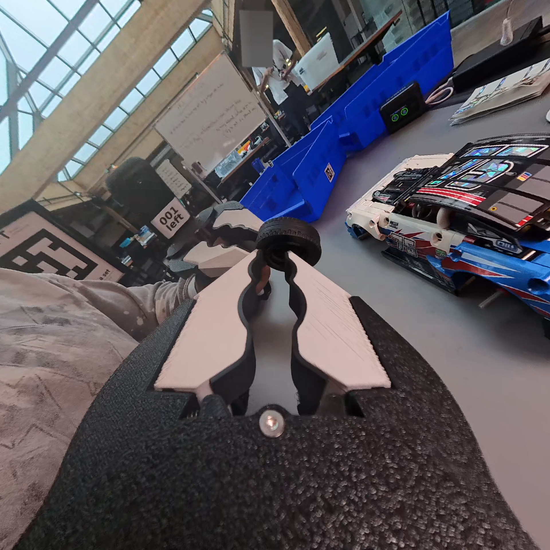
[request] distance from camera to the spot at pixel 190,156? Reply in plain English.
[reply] The camera sees the spot at pixel 190,156 at a depth of 224.1 cm.
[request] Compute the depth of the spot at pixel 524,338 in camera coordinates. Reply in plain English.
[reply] The spot at pixel 524,338 appears at a camera distance of 14.5 cm.
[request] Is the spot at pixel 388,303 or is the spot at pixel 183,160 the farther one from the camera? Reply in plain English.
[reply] Depth comparison of the spot at pixel 388,303 and the spot at pixel 183,160: the farther is the spot at pixel 183,160.
